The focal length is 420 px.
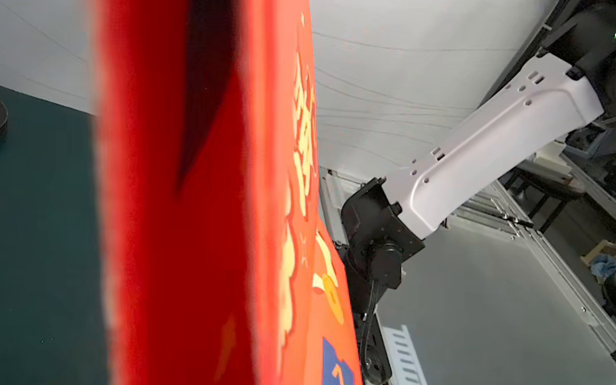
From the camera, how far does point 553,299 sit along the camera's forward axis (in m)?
0.779

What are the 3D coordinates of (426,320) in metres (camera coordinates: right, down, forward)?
(0.154, 0.162, 0.585)

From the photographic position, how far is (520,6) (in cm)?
68.3

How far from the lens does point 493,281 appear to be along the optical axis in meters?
0.743

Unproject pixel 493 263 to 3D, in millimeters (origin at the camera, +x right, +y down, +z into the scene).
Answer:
(323, 119, 790)

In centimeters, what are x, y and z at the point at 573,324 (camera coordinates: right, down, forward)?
(42.6, 20.2, 73.9)

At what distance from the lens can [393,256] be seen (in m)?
0.461

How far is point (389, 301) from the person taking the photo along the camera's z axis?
58.3 centimetres

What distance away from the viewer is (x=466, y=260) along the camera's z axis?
2.476ft

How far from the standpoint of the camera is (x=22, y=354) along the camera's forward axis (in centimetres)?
32.1

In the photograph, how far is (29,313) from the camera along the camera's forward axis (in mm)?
349

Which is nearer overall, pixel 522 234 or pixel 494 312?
pixel 494 312

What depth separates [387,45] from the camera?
686 mm

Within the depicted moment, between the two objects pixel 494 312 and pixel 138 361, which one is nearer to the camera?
pixel 138 361

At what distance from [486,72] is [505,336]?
1.294 ft

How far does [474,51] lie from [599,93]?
34.1cm

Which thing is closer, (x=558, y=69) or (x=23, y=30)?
(x=558, y=69)

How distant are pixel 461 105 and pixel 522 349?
1.234 feet

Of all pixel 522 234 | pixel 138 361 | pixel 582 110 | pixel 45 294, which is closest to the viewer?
pixel 138 361

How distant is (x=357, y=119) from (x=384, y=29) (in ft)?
0.482

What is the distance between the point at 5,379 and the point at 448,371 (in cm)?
46.9

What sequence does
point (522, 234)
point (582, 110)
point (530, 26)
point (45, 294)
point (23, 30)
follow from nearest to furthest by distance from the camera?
point (45, 294)
point (582, 110)
point (23, 30)
point (530, 26)
point (522, 234)

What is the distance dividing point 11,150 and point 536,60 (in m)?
0.599
